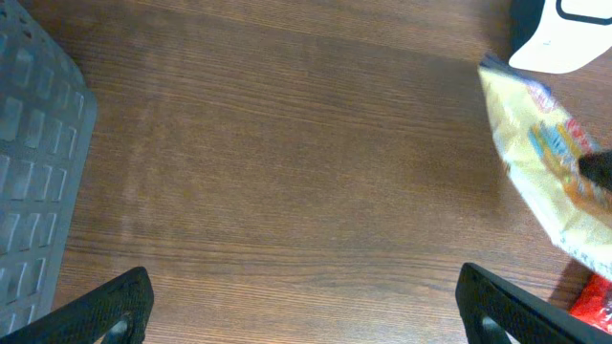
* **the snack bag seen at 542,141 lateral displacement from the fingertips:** 19.3 centimeters right
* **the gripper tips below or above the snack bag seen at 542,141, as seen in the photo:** below
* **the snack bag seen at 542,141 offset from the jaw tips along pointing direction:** 16.6 centimeters
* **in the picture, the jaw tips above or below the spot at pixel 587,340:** above
